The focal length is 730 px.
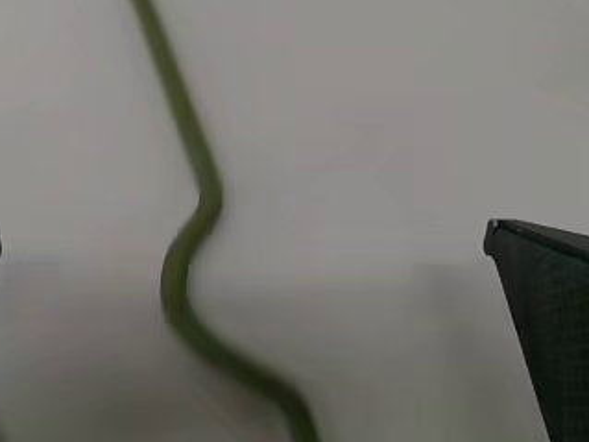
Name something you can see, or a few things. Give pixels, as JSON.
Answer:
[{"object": "wire hanger", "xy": [178, 102]}]

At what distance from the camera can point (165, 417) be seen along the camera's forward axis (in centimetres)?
11.5

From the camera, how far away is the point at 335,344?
0.417ft

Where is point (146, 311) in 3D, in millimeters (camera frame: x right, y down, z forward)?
(-25, 15, 123)

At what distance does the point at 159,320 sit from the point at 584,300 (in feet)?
0.214

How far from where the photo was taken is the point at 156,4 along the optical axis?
0.517 ft

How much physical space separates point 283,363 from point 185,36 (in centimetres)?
7.4

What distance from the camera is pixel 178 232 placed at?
0.132 m

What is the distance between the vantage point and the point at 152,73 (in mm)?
149

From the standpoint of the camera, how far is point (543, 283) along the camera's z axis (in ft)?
0.317

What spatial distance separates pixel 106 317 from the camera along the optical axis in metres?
0.120

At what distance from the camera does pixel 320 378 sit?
124mm

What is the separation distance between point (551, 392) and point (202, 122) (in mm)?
81

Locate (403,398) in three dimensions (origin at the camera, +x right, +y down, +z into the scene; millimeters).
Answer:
(17, 29, 124)

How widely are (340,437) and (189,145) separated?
0.060 meters
